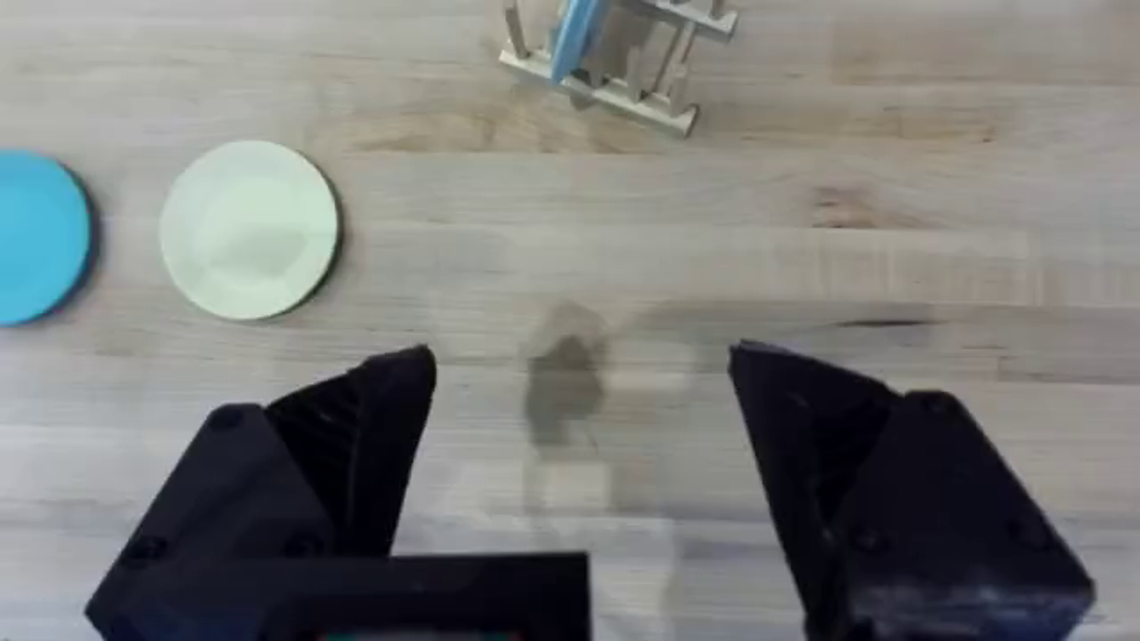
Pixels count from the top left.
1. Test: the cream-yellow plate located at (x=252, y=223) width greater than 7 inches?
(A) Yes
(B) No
(B) No
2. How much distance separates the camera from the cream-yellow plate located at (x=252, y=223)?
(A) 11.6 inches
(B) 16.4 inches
(B) 16.4 inches
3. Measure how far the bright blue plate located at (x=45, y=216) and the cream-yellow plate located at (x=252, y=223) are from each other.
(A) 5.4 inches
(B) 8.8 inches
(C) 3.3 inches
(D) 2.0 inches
(A) 5.4 inches
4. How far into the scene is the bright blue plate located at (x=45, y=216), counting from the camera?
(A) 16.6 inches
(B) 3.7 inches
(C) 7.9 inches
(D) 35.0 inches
(A) 16.6 inches
